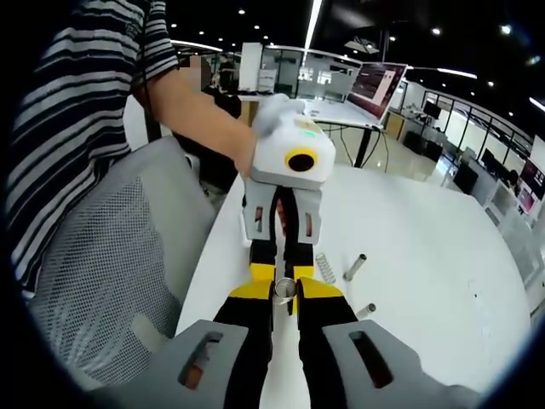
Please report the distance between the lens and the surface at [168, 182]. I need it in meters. Around 0.234 m
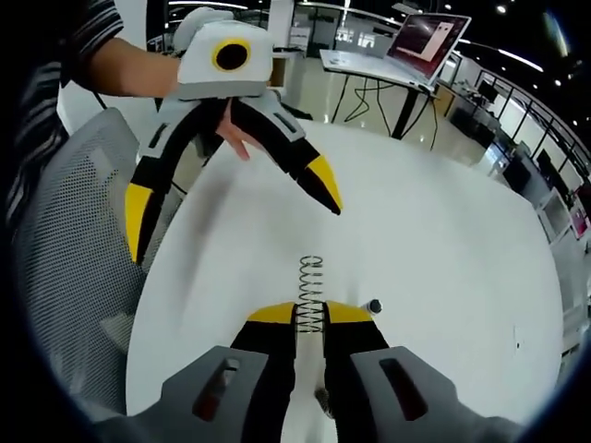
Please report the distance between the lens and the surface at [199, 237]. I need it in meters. Around 0.207 m
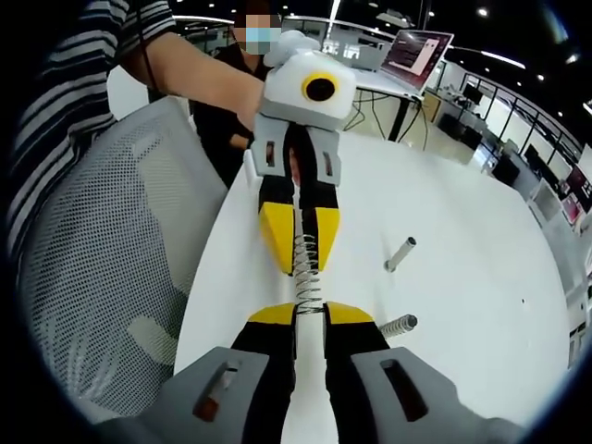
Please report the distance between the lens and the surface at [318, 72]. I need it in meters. Around 0.116 m
